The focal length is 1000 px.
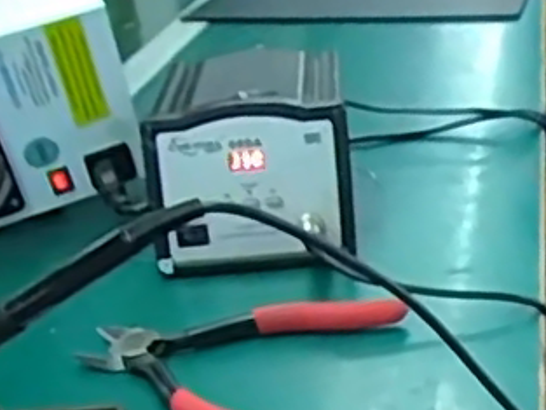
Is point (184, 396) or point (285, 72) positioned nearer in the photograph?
point (184, 396)

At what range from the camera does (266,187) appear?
64.9 centimetres

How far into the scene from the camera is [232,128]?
0.644 metres

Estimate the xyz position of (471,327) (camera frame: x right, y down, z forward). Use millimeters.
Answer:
(113, 69, 561)

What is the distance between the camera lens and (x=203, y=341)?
22.99 inches

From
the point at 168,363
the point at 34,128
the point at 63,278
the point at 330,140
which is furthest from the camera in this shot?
the point at 34,128

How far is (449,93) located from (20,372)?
0.593 metres

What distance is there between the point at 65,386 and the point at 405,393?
20.2cm

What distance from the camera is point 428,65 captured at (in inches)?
41.96

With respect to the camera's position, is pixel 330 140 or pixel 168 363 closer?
pixel 168 363

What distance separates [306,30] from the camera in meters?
1.250

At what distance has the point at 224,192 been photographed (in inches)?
25.85

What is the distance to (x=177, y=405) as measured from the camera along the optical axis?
51.9cm

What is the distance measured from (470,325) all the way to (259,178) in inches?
6.78

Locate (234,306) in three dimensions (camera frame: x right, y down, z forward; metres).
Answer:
(-0.026, 0.068, 0.678)

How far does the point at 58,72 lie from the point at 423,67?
1.544 ft

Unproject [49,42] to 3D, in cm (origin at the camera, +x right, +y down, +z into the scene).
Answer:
(-14.7, -10.7, 68.9)

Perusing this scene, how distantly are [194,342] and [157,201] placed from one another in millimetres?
124

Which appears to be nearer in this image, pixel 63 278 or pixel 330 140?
pixel 63 278

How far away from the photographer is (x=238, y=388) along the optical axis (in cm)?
54.6

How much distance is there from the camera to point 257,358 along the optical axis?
0.572 metres

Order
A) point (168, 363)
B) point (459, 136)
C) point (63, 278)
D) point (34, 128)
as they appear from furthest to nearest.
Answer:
point (459, 136)
point (34, 128)
point (168, 363)
point (63, 278)

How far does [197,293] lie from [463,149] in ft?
0.962
